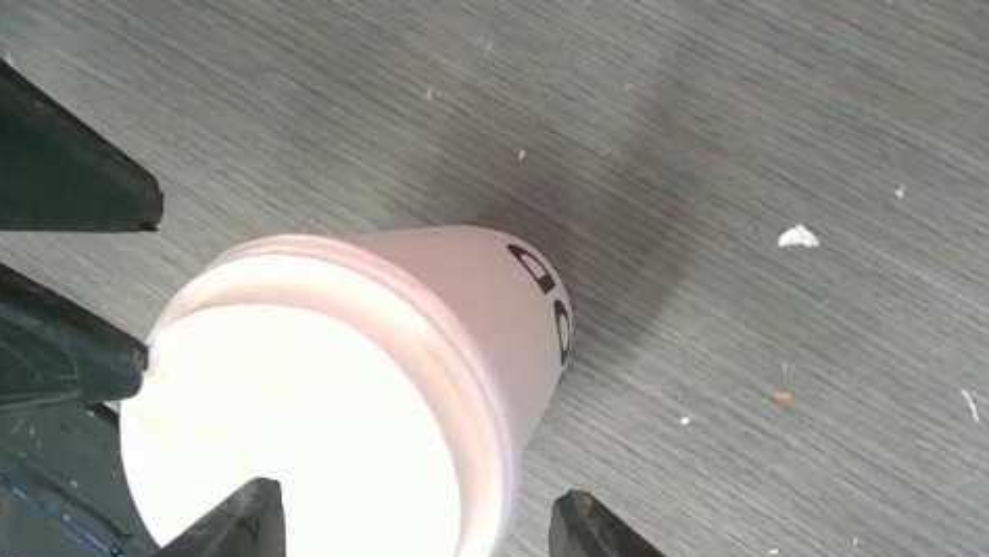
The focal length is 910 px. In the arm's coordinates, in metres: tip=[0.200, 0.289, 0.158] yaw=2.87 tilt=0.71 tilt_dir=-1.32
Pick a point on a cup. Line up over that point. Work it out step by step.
Cup: at (355, 353)
Going straight down, the gripper lands at: (477, 449)
Gap right in the picture ≈ -0.021 m
Gap up in the picture ≈ 0.019 m
Picture right, in the arm's axes = (cos(yaw), sin(yaw)) = (cos(2.87), sin(2.87)) = (-0.963, 0.268)
Picture up, in the arm's axes = (-sin(yaw), cos(yaw)) = (-0.268, -0.963)
Move = gap right × picture right + gap up × picture up = -0.021 × (-0.963, 0.268) + 0.019 × (-0.268, -0.963) = (0.015, -0.024) m
Goal = tip + move = (0.200, 0.289) + (0.015, -0.024) = (0.215, 0.265) m
Distance to move = √(0.015² + (-0.024)²) = 0.028 m
Lined up before the move (within 0.02 m)? 0.028 ≥ 0.02, so no
